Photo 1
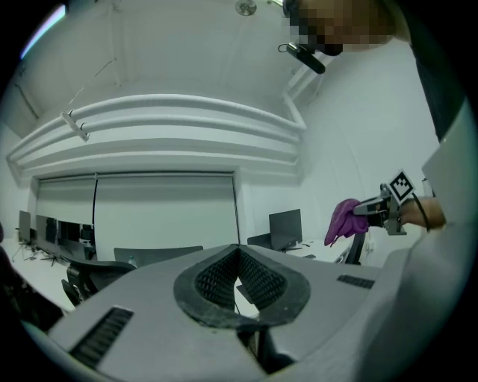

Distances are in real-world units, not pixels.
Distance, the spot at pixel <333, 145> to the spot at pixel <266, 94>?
Straight-line distance, the spot at pixel <333, 145> to the spot at pixel <266, 94>: 145 cm.

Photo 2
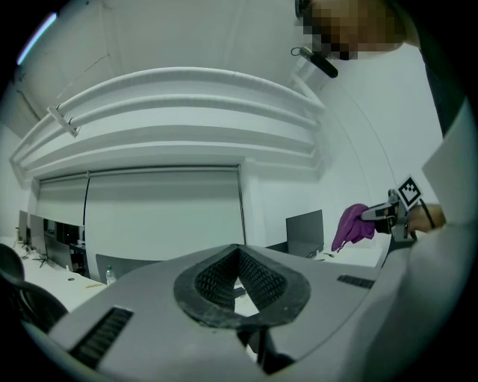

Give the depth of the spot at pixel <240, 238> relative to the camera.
The spot at pixel <240, 238> lies at roughly 102 cm from the camera.

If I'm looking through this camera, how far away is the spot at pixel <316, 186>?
In camera coordinates, the spot at pixel <316, 186> has a depth of 125 cm.

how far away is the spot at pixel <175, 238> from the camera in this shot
As far as I can tell, the spot at pixel <175, 238> is 86 cm from the camera.

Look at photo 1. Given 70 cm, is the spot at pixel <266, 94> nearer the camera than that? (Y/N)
N

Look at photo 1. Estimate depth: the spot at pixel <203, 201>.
As far as I can tell, the spot at pixel <203, 201> is 125 cm from the camera.

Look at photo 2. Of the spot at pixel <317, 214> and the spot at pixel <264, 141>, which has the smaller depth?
The nearer to the camera, of the spot at pixel <317, 214> and the spot at pixel <264, 141>, is the spot at pixel <317, 214>.

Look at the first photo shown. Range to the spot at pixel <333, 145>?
The z-distance from the camera to the spot at pixel <333, 145> is 118 cm.

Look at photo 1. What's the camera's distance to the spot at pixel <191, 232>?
The camera sees the spot at pixel <191, 232> at a depth of 112 cm.

